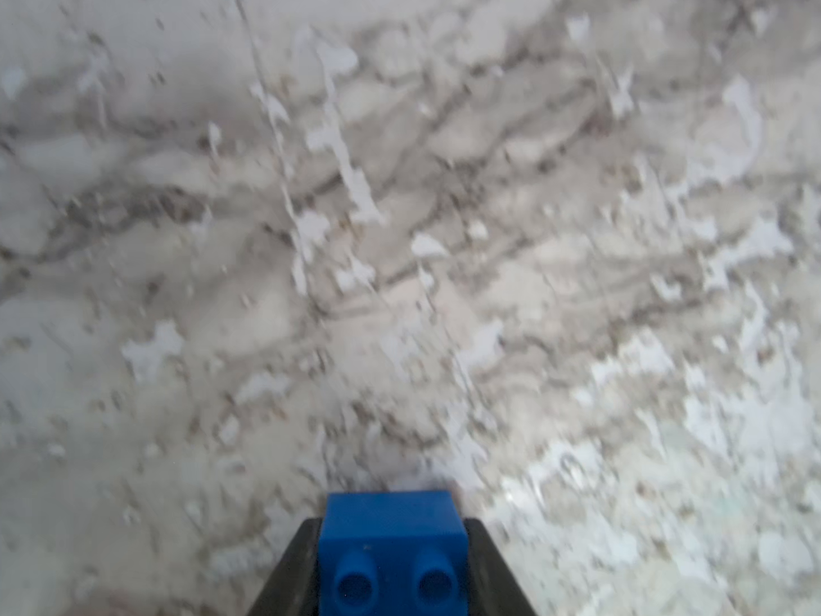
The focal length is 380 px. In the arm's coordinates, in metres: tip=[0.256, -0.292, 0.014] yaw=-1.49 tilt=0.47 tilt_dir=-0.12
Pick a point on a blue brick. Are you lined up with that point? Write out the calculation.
Blue brick: at (393, 567)
Where the gripper would land: (385, 535)
Error right in the picture ≈ 0.000 m
Error up in the picture ≈ 0.003 m
Picture right, in the arm's axes = (cos(yaw), sin(yaw)) = (cos(-1.49), sin(-1.49)) = (0.081, -0.997)
Picture up, in the arm's axes = (-sin(yaw), cos(yaw)) = (0.997, 0.081)
Move = error right × picture right + error up × picture up = 0.000 × (0.081, -0.997) + 0.003 × (0.997, 0.081) = (0.003, 0.000) m
Target = tip + move = (0.256, -0.292) + (0.003, 0.000) = (0.259, -0.292) m
Distance to move = √(0.003² + 0.000²) = 0.003 m
Lined up (within 0.02 m)? 0.003 < 0.02, so yes
